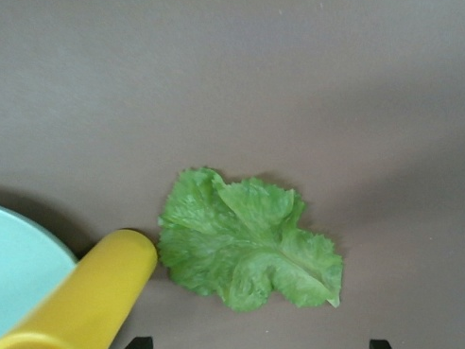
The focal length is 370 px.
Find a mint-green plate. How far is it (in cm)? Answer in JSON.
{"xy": [26, 260], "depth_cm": 29.4}
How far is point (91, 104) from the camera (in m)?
0.261
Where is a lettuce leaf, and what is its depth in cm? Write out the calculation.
Location: (232, 243)
Edges: (161, 227), (342, 264)
Span in the image = √((342 - 161)² + (264 - 227)²) = 185 px
Real span ≈ 15.3 cm
Distance from the camera = focal length × real span / span in the image = 370 × 15.3 / 185 = 30.6 cm
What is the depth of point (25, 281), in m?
0.301
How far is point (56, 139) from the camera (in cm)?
26.8
